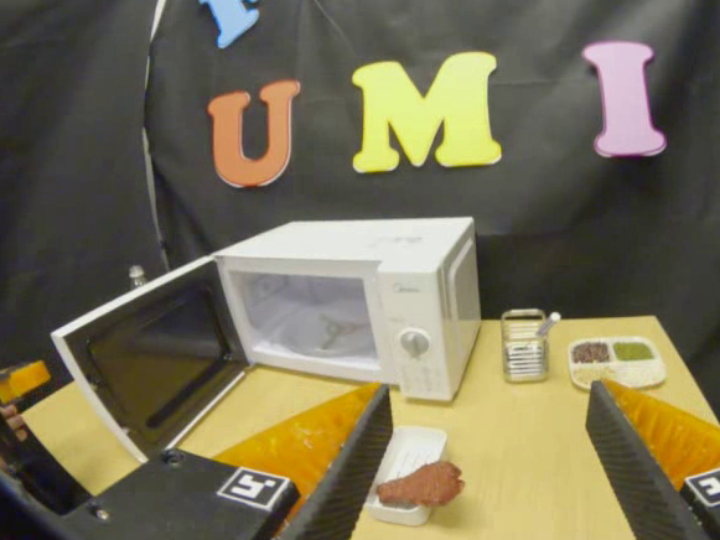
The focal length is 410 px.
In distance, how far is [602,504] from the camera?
1.000 feet

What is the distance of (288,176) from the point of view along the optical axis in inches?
40.38

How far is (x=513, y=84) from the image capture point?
746 millimetres

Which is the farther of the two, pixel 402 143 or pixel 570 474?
pixel 402 143

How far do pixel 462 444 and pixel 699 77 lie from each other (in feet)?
3.109

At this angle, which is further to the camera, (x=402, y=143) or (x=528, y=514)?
(x=402, y=143)

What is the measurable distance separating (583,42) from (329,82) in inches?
25.07

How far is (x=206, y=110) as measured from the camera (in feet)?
3.398

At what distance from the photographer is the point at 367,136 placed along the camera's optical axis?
0.931 m

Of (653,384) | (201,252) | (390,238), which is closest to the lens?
(653,384)

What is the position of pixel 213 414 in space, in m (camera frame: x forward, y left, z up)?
(0.628, 0.273, -0.284)

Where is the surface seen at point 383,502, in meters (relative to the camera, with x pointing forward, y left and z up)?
(0.349, -0.003, -0.272)

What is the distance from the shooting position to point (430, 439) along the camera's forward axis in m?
0.458

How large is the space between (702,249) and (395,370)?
727 mm

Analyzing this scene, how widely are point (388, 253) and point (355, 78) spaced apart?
1.943 feet

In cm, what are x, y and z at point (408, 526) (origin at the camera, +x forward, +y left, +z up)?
(35.4, -2.5, -32.4)

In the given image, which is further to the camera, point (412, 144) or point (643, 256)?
point (412, 144)

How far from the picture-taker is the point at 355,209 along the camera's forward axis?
996 millimetres

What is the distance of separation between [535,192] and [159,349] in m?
0.817

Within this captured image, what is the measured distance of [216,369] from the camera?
0.687 m

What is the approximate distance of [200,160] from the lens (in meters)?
1.083

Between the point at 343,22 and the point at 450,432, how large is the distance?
1.065 meters

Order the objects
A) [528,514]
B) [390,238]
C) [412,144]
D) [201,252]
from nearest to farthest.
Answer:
[528,514] < [390,238] < [412,144] < [201,252]
